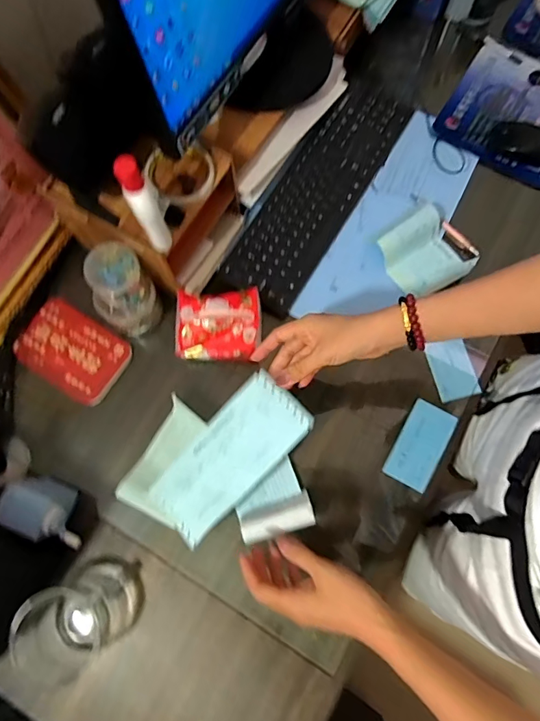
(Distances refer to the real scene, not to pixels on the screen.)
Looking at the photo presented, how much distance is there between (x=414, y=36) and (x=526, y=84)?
26.2 centimetres

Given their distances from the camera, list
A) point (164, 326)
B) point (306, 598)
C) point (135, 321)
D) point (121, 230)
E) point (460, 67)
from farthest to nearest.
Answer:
point (460, 67)
point (164, 326)
point (135, 321)
point (121, 230)
point (306, 598)

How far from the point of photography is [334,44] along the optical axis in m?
0.724

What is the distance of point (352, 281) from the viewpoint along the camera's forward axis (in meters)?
0.707

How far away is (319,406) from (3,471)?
519mm

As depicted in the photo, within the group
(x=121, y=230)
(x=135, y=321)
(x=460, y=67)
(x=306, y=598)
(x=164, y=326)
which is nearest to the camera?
(x=306, y=598)

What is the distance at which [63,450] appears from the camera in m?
0.642

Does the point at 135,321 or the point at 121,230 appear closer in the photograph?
the point at 121,230

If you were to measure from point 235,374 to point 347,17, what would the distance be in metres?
0.593

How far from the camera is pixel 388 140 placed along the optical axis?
76.4 centimetres

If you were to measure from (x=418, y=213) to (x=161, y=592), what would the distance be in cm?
65.4

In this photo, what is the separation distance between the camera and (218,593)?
0.605 meters

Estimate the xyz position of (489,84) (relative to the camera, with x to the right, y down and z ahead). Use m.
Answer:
(0.390, -0.491, 0.809)

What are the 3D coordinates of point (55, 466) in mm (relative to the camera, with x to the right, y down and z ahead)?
(-301, 148, 638)

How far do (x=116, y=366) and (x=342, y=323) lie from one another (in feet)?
1.191

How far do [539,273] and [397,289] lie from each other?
12.01 inches

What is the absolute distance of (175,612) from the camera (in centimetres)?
59.8

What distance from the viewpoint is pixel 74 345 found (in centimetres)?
68.5

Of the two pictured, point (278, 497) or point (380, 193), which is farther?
point (380, 193)

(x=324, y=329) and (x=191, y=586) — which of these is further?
(x=191, y=586)

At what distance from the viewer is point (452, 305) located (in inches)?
17.46

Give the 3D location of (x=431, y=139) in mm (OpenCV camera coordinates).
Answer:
(273, -372, 767)

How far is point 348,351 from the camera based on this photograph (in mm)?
487
